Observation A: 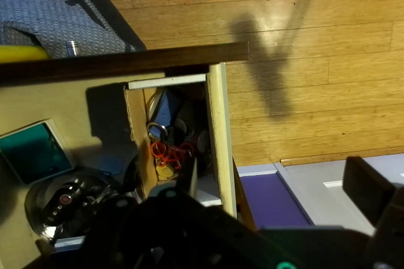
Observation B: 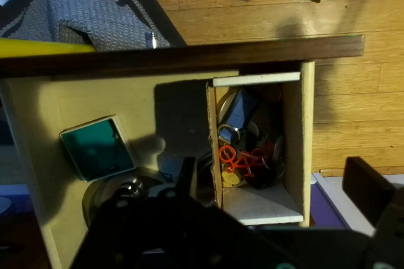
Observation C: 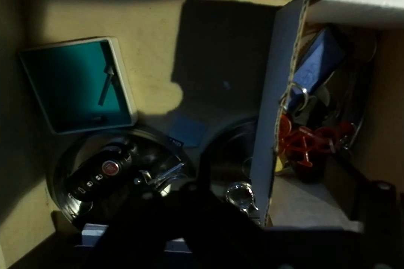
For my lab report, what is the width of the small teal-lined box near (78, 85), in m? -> 0.074 meters
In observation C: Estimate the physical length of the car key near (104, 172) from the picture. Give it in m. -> 0.076 meters
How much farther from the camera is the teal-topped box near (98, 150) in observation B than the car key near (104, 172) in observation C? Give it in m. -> 0.102 meters
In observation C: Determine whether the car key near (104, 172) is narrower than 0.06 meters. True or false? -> true
